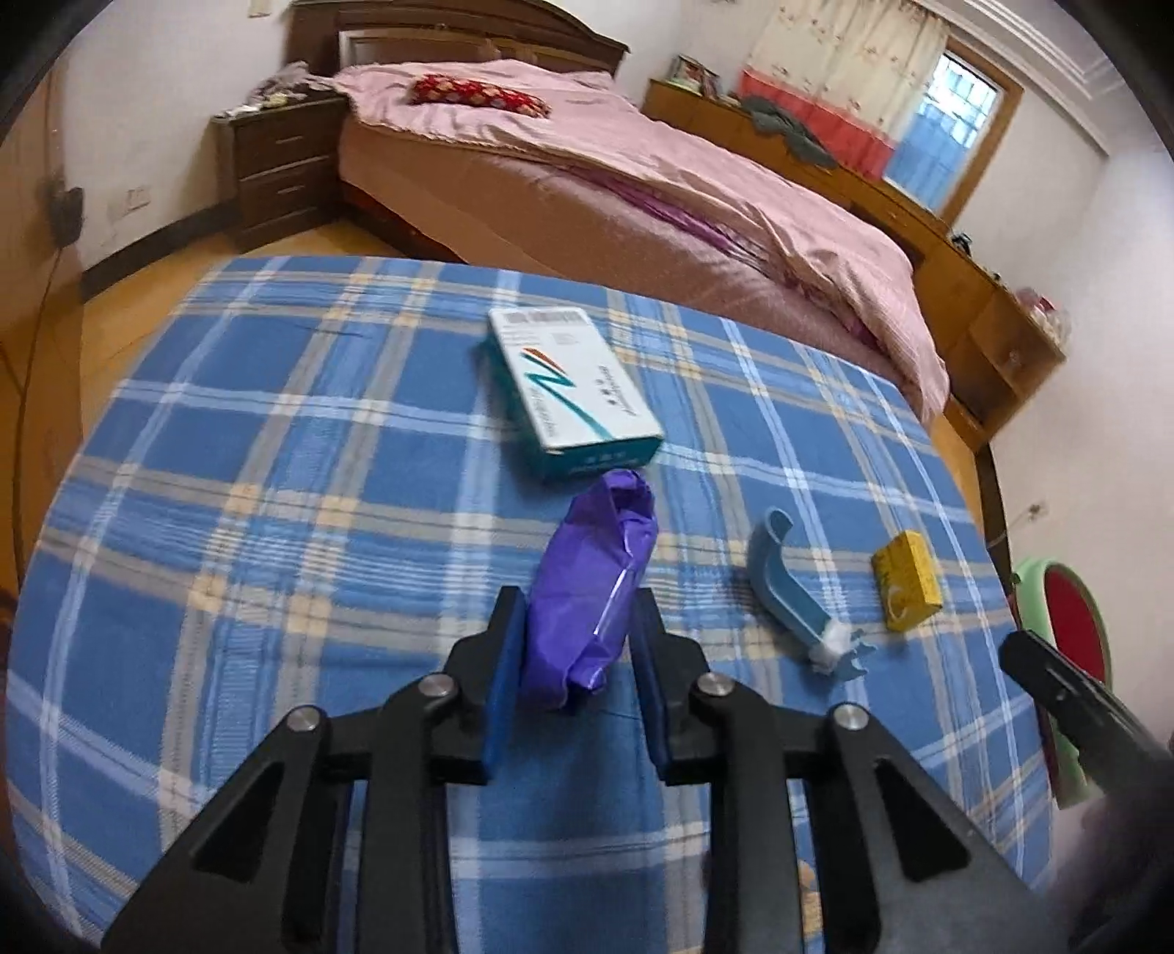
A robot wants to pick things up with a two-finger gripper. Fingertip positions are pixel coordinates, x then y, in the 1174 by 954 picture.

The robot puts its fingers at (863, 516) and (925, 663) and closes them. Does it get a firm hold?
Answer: Yes

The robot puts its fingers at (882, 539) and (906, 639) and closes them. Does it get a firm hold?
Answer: Yes

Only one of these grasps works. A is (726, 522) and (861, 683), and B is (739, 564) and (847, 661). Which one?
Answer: A

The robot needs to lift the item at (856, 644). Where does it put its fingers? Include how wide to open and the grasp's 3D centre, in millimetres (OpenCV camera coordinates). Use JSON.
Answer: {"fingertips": [[770, 644], [814, 584]], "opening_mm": 39, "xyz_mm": [81, 49, 154]}

